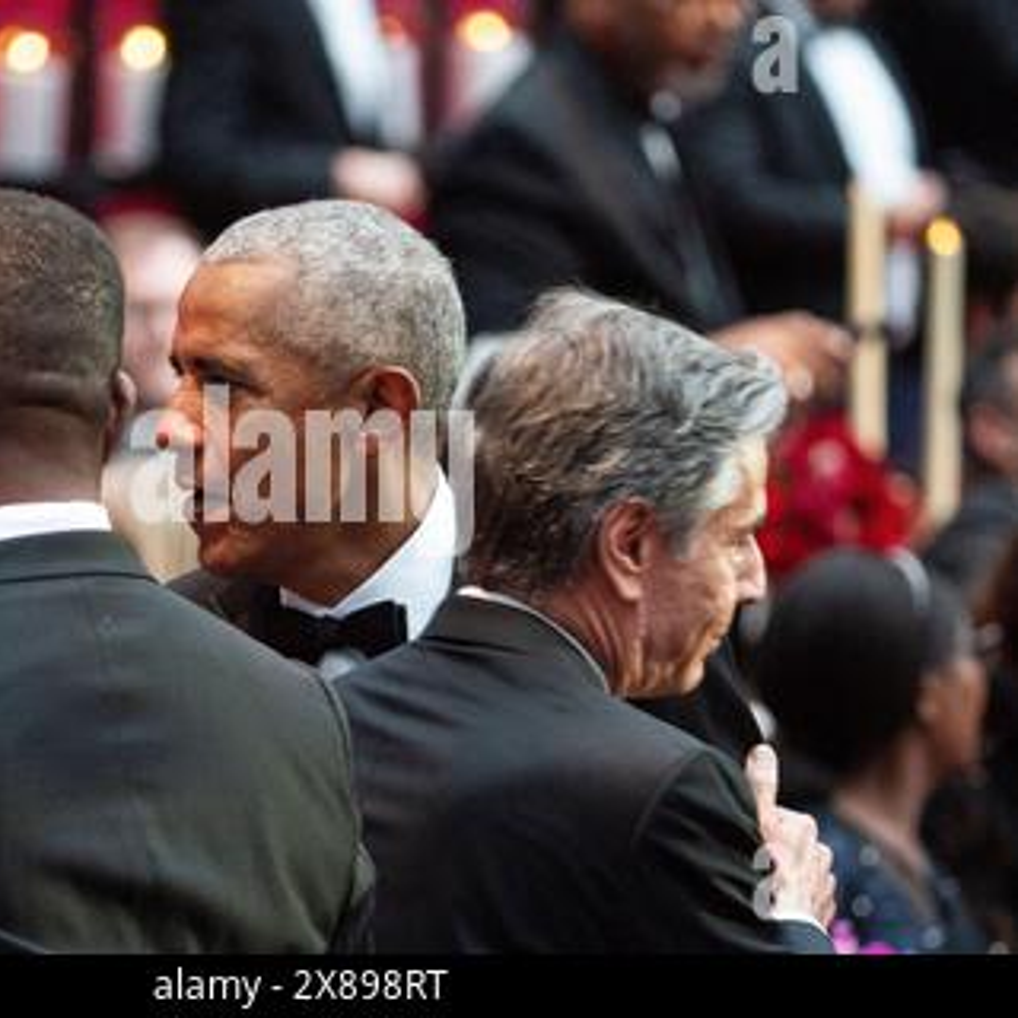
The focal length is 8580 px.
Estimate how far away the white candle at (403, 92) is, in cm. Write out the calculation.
Edges: (397, 19), (397, 148)
Real size ~ 28.1 cm
Size in pixels = 148 - 19 = 129 px
Distance = focal length * real size / size in pixels = 8580 * 28.1 / 129 = 1869.0 cm
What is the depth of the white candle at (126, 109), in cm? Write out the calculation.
Edges: (137, 24), (122, 177)
Real size ~ 32.5 cm
Size in pixels = sqrt((137 - 122)**2 + (177 - 24)**2) = 154 px
Distance = focal length * real size / size in pixels = 8580 * 32.5 / 154 = 1810.7 cm
